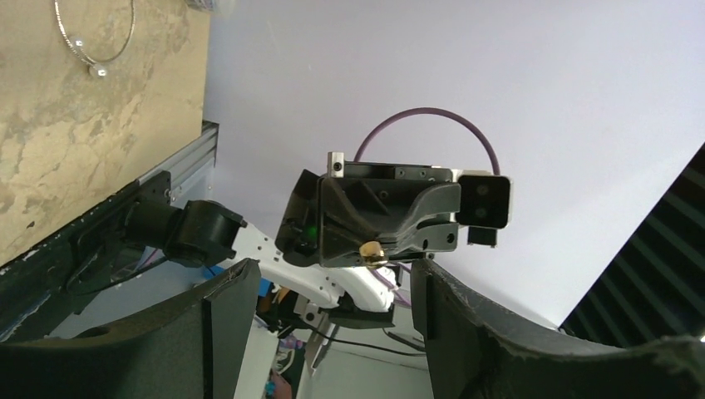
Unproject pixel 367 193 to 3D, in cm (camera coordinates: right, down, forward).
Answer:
(0.6, -0.6, 22.2)

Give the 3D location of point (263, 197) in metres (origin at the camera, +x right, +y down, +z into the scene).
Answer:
(-0.211, -0.012, 0.804)

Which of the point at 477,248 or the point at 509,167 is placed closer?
the point at 509,167

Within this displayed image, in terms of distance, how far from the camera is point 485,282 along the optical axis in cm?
86.7

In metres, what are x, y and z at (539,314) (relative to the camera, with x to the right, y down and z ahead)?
(0.464, 0.286, 0.907)

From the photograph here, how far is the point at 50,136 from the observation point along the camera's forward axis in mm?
335

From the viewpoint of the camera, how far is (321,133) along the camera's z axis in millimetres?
725

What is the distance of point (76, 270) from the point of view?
1.345 ft

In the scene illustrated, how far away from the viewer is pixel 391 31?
630mm

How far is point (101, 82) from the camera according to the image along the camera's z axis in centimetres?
38.1

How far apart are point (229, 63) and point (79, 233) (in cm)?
41.0

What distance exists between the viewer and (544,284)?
85.7cm

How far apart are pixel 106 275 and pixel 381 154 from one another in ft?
1.66

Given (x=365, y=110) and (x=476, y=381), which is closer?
(x=476, y=381)

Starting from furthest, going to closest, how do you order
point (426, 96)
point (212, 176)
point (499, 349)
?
1. point (212, 176)
2. point (426, 96)
3. point (499, 349)

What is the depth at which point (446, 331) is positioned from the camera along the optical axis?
0.10m

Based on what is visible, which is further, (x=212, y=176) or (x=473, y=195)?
(x=212, y=176)

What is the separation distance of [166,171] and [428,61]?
1.597 ft

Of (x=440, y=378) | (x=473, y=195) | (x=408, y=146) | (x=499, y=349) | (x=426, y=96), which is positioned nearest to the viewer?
(x=499, y=349)

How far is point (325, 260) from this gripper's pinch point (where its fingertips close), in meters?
0.09

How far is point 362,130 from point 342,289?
327 millimetres

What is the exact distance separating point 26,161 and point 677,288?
9.024 feet

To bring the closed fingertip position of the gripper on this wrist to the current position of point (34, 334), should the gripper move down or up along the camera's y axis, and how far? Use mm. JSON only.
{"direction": "down", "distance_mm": 113}

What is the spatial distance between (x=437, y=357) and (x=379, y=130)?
0.62 metres

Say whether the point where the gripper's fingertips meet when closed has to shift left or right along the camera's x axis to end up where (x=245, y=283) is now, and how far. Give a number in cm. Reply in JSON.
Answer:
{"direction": "left", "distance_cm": 3.1}

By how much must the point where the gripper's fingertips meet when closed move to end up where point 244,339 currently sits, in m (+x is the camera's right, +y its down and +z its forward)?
(-0.033, 0.023, -0.022)

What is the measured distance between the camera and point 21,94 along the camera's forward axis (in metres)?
0.30
